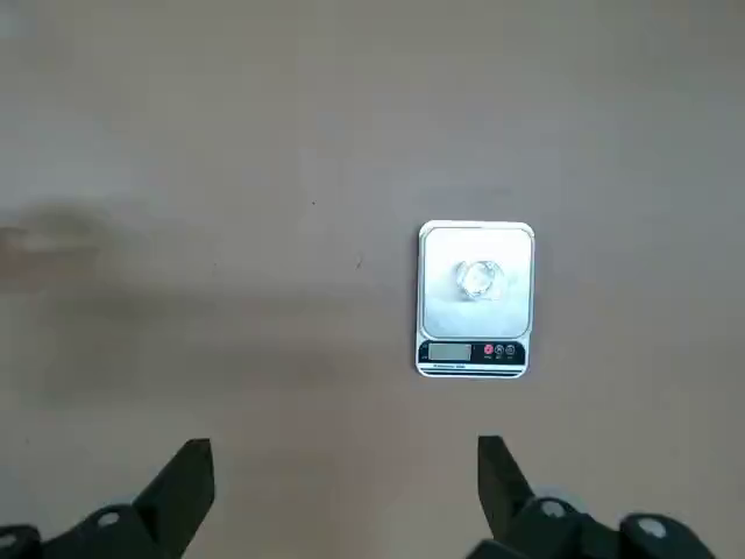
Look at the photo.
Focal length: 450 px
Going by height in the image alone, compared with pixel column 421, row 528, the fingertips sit higher.
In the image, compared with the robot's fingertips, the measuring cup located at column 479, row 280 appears higher.
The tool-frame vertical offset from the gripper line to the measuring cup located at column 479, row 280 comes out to 0.009 m up.
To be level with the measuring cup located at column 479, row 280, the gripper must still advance 0.411 m.
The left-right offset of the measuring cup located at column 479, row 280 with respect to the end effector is 0.138 m right.
